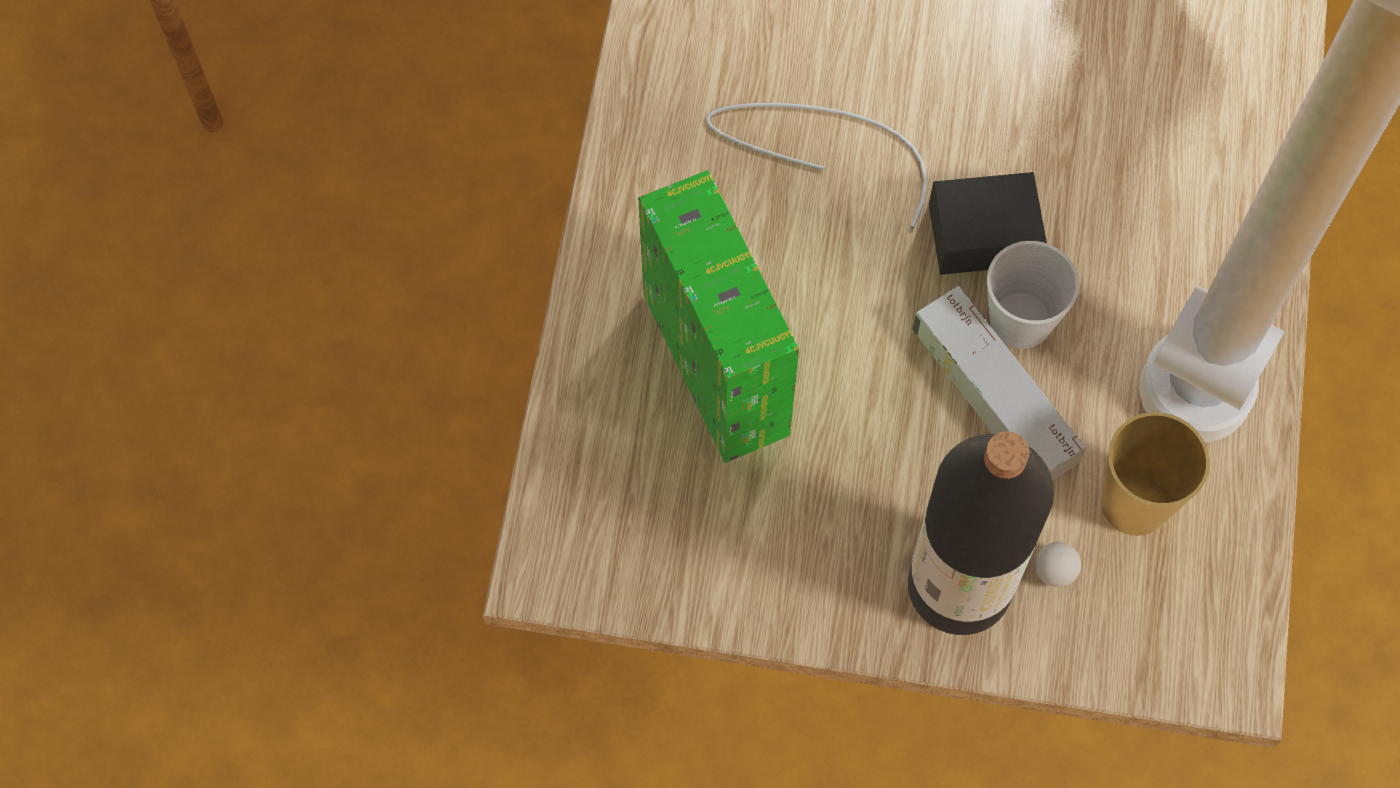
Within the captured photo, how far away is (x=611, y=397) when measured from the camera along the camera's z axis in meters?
1.91

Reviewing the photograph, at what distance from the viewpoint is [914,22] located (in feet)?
6.74

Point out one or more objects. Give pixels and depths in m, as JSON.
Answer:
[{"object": "box", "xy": [717, 316], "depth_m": 1.733}]

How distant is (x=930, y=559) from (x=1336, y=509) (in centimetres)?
110.6

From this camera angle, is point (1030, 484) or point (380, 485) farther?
point (380, 485)

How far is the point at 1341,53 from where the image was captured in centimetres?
139.2

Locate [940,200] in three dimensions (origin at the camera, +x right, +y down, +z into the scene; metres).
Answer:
(0.211, -0.170, 1.932)

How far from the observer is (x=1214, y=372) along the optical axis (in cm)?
179.3

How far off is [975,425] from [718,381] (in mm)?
268

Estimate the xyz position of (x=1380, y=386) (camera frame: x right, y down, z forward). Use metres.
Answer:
(0.839, -0.009, 2.714)

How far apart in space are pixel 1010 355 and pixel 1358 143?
478 millimetres

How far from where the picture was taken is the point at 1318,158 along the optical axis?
58.35 inches

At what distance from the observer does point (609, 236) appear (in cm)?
196.9

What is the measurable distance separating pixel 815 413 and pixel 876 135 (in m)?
0.28

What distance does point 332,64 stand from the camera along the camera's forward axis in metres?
2.89

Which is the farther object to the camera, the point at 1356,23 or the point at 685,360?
the point at 685,360

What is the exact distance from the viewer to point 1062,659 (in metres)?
1.82

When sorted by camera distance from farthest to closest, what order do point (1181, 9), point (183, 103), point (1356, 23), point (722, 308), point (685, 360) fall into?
point (183, 103) > point (1181, 9) > point (685, 360) > point (722, 308) > point (1356, 23)
